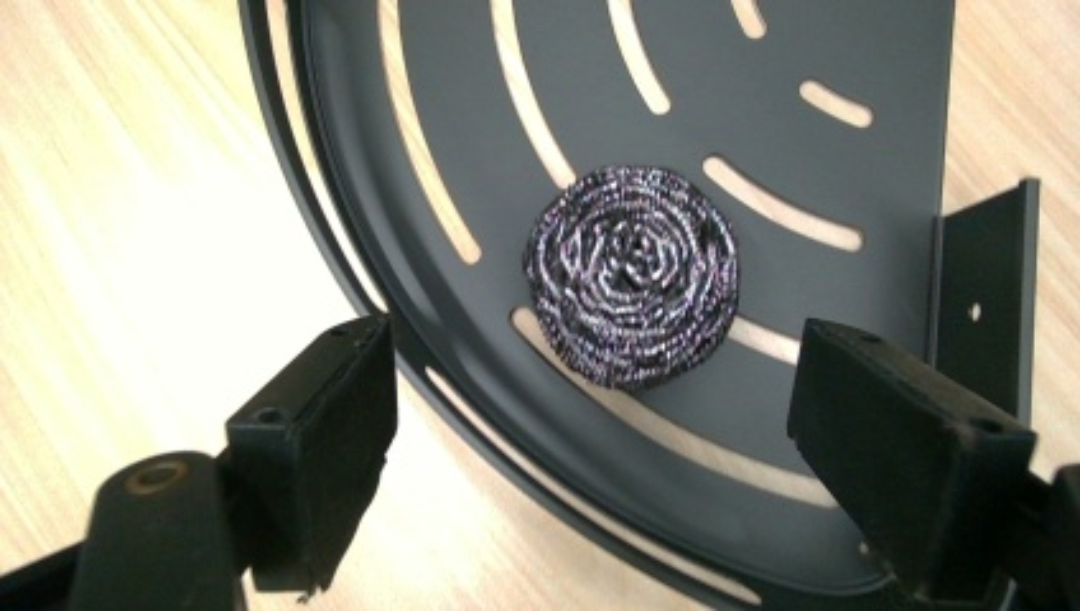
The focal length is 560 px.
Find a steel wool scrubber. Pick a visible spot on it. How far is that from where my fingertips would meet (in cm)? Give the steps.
Where the fingertips would meet: at (582, 337), depth: about 11.2 cm
Steel wool scrubber: at (635, 273), depth: about 14.3 cm
Forward = object depth - fingertip depth = 14.3 - 11.2 = 3.1 cm
Right of the fingertips: about 1.6 cm
Down from the fingertips: about -1.5 cm
Distance = sqrt(forward^2 + right^2 + down^2) = sqrt(3.1^2 + 1.6^2 + (-1.5)^2) = 3.8 cm
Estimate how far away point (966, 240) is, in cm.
16.3
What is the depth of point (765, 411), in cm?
17.7
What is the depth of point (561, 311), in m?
0.145
